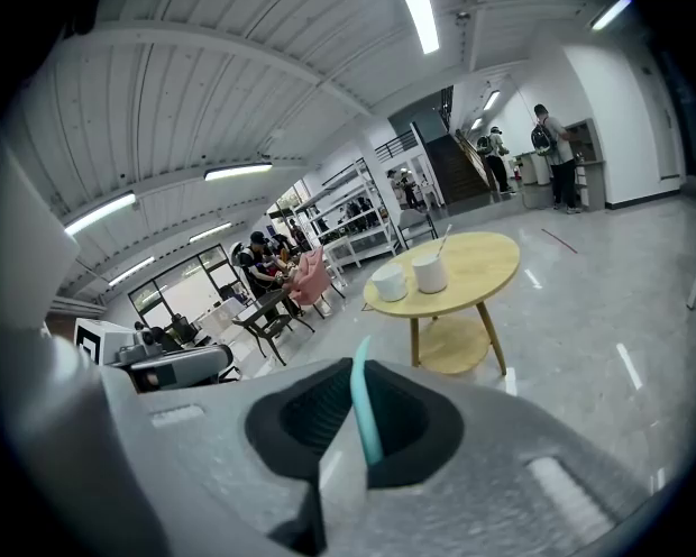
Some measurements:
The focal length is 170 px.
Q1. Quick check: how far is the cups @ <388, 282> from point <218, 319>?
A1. They're about 12.4 ft apart.

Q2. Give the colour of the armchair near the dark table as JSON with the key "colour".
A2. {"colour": "pink"}

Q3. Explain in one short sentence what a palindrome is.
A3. A palindrome is a word or phrase that reads the same forwards and backwards.

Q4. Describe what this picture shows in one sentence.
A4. A wide-angle view from a gripper shows a large indoor space with a round wooden table holding white cups, a pink chair, shelves, a staircase and several people in the background.

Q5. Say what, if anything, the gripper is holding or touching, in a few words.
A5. A thin, light teal stick-like object

